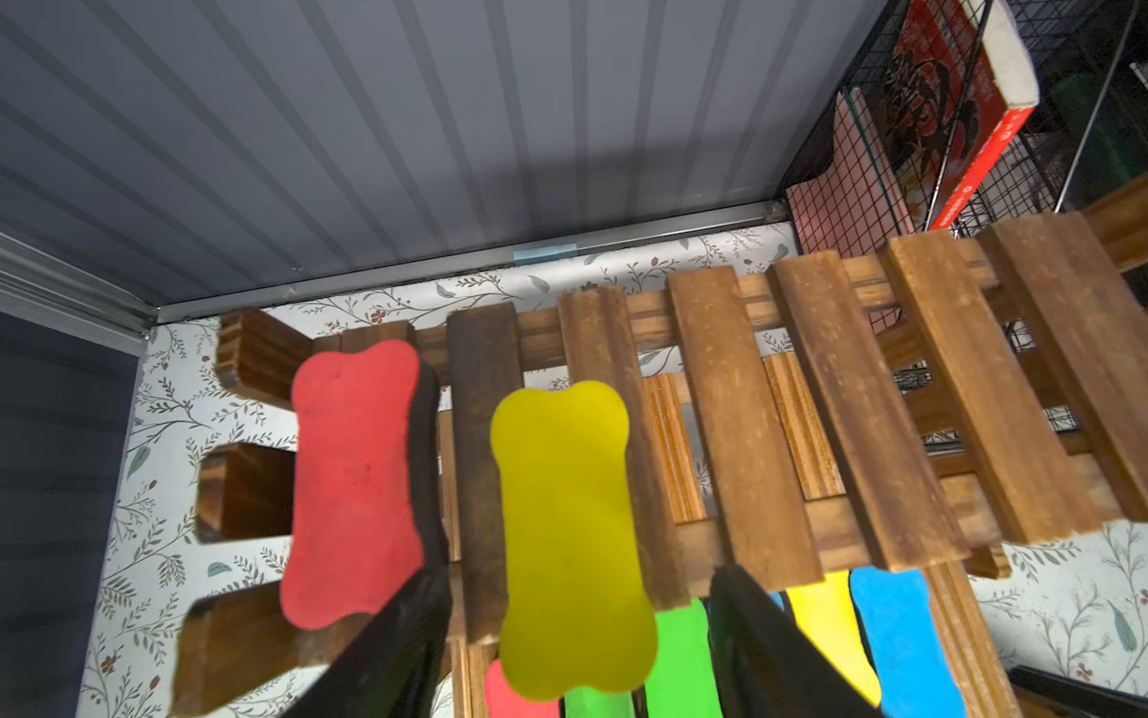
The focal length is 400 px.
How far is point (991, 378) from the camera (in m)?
0.131
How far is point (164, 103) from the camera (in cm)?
28.7
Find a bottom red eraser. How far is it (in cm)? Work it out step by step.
Position in the image: (356, 547)
Edge pixels: (295, 485), (410, 485)
Apparent span = 410 - 295 = 115 px
True span ≈ 3.1 cm
Distance = focal length × true span / apparent span = 400 × 3.1 / 115 = 10.8 cm
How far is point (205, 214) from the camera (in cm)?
38.2
